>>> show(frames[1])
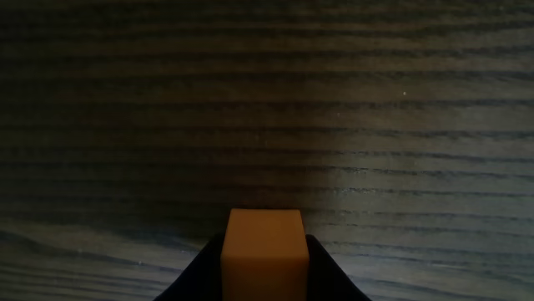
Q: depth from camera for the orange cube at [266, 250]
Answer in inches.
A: 3.2 inches
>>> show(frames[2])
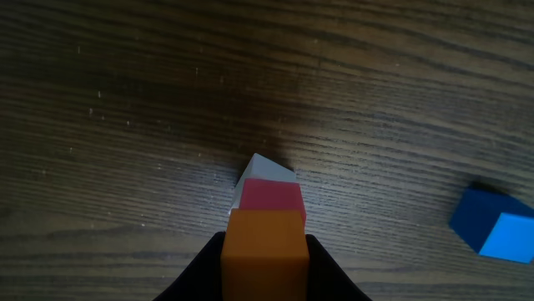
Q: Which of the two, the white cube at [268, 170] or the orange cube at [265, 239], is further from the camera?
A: the white cube
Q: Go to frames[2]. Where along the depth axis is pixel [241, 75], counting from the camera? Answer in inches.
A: 5.4 inches
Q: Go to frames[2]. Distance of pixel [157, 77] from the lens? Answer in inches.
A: 5.5 inches
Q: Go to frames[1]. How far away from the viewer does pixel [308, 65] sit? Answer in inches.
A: 3.4 inches
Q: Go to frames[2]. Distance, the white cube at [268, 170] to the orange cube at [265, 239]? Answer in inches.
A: 2.2 inches
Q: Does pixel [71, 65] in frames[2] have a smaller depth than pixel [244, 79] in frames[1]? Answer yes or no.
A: no
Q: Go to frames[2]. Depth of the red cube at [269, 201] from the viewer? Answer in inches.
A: 4.5 inches
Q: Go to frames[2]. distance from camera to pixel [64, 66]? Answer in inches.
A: 5.5 inches
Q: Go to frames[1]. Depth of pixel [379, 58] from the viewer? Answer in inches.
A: 3.3 inches
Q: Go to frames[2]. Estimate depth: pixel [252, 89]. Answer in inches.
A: 5.4 inches
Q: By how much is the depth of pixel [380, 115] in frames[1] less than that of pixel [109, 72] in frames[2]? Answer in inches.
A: 1.9 inches
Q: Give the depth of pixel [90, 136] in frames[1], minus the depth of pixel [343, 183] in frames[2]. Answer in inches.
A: -2.3 inches
